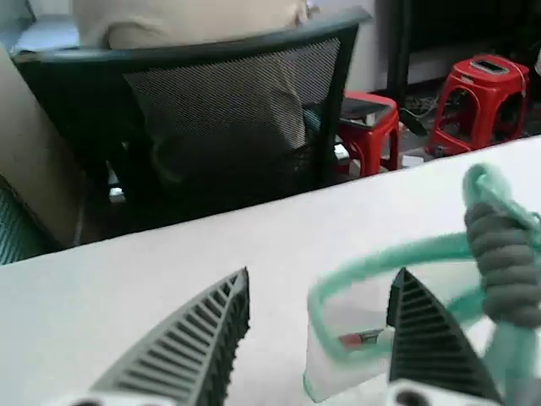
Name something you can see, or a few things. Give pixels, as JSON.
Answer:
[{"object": "black mesh chair", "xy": [221, 111]}]

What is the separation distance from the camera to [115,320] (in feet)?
1.285

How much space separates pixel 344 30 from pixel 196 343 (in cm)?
60.3

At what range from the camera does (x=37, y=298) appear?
423 mm

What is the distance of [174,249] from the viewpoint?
1.524ft

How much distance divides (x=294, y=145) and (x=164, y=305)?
447 mm

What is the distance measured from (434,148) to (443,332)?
185.5 centimetres

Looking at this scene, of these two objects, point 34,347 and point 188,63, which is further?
point 188,63

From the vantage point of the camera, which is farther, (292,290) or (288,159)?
(288,159)

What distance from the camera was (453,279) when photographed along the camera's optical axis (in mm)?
393

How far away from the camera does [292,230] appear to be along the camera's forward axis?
47.2 centimetres

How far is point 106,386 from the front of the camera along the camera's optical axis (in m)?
0.080

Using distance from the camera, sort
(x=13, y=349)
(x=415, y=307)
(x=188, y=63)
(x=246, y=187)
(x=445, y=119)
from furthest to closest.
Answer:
1. (x=445, y=119)
2. (x=246, y=187)
3. (x=188, y=63)
4. (x=13, y=349)
5. (x=415, y=307)

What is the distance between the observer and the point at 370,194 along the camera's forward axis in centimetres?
51.4

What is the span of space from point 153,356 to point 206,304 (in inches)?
0.87

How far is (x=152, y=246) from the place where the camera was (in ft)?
1.543

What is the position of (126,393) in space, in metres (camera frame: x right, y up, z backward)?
(-0.030, -0.039, -0.079)

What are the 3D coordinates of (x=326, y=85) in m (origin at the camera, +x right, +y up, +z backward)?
(0.098, 0.210, -0.673)
